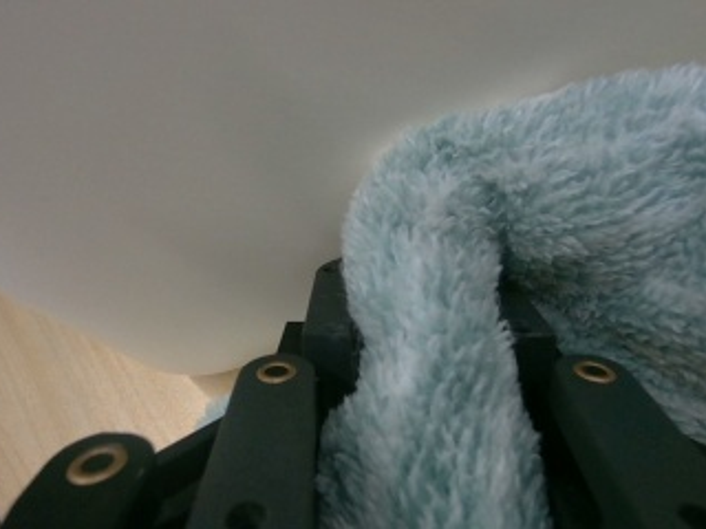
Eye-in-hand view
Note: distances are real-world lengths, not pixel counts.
The vector from point (325, 331) to point (437, 393) has a length of 21 mm.
A string stretched from point (568, 184) to the cloth seen at (612, 188) would measure 7 mm.
Looking through the camera, the cloth seen at (612, 188) is about 77 mm away.
Point (290, 375) sits 72 mm from the camera.
